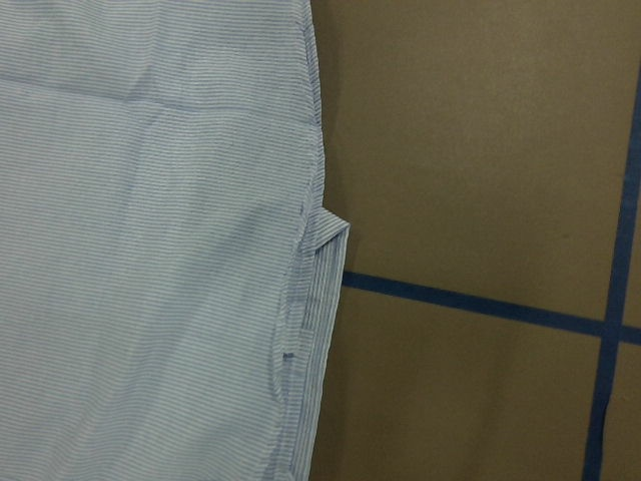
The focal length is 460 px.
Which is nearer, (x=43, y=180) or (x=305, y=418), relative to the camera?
(x=305, y=418)

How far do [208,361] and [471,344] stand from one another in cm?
16.3

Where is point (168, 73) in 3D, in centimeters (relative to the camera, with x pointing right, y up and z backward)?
(-10.4, 11.2, -31.4)

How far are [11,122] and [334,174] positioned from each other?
0.23 metres

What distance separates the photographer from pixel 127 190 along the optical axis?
1.015 ft

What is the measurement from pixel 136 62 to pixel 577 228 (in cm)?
30.5

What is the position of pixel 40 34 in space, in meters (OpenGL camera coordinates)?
(-0.197, 0.143, -0.322)

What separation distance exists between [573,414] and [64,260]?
333mm

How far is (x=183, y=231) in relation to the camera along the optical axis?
30.2 cm

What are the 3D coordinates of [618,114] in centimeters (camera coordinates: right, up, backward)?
(18.7, 7.8, -29.1)

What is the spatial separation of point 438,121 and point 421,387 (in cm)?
16.8

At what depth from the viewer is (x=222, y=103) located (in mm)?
311

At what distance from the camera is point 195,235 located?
301mm

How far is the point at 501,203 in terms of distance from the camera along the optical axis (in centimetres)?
29.1

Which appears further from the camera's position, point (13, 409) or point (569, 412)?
point (13, 409)

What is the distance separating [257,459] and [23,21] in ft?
1.11

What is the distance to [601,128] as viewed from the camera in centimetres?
29.1

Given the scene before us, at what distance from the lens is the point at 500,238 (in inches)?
11.32

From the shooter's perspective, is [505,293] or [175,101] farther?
[175,101]

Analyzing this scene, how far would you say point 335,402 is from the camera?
284 mm

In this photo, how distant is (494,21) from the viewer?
30.7 cm
